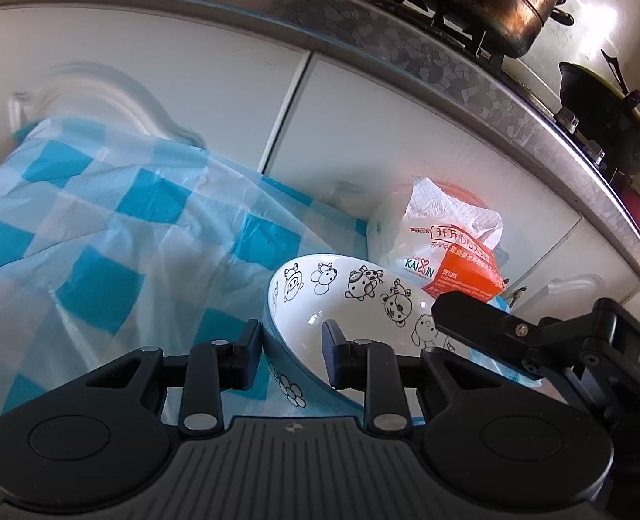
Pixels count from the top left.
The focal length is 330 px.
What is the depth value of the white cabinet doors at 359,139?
306 millimetres.

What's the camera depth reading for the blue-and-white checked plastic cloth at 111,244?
183 millimetres.

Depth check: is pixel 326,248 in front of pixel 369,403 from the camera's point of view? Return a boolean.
False

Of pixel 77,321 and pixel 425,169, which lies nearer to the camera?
Pixel 77,321.

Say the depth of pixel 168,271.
193 millimetres.

